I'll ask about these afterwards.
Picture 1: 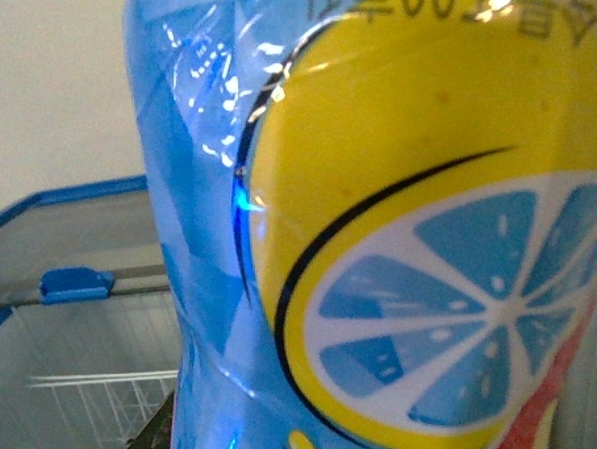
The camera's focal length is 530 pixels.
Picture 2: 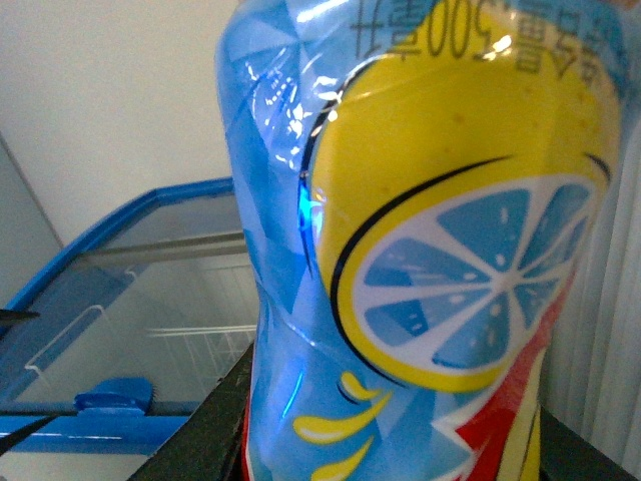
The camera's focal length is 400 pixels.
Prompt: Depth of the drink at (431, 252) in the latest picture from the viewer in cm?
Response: About 5.9 cm from the camera.

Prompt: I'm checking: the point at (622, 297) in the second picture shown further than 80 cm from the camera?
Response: No.

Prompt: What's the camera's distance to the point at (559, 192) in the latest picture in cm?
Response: Around 6.2 cm.

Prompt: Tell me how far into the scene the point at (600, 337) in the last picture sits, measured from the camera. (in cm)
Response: The camera is 62.4 cm from the point at (600, 337) in the last picture.

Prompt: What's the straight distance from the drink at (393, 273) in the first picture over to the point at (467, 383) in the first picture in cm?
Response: ~1.6 cm

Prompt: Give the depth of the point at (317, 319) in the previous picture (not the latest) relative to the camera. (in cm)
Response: It's 6.1 cm away.

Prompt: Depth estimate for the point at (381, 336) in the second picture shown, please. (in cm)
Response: The point at (381, 336) in the second picture shown sits about 6.1 cm away.

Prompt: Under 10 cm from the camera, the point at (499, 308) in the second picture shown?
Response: Yes.

